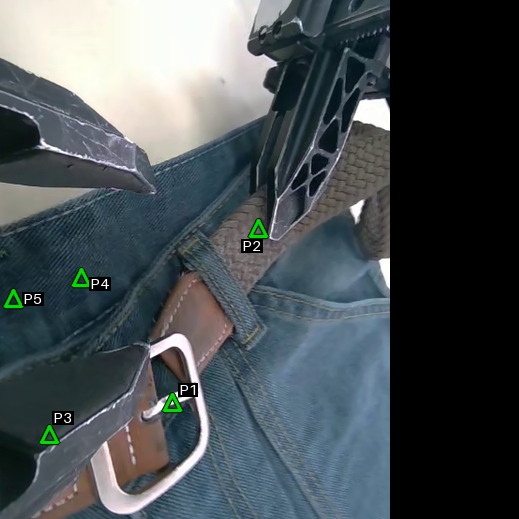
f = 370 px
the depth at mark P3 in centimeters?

6.3 centimeters

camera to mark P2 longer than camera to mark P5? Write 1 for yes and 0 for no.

1

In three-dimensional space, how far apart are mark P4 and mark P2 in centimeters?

7.3 centimeters

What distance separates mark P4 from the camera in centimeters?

11.8 centimeters

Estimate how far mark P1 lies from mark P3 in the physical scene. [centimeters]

5.1 centimeters

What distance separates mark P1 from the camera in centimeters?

10.9 centimeters

